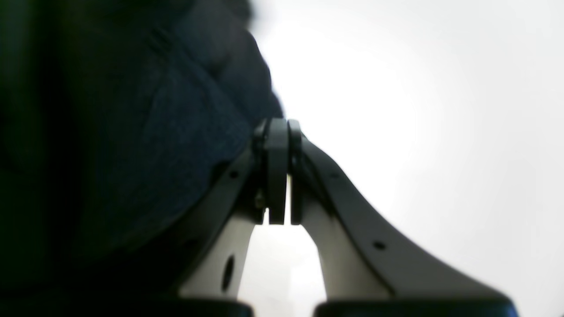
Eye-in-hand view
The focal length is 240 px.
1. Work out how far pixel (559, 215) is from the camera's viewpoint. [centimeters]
Its depth is about 24.1 cm.
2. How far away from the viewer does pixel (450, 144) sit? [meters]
Roughly 0.210 m from the viewpoint.
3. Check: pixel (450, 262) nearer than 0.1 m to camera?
No
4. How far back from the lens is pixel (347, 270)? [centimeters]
Roughly 6.2 cm from the viewpoint.
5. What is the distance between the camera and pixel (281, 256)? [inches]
Estimated at 8.0 in.
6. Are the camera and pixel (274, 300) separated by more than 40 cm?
No
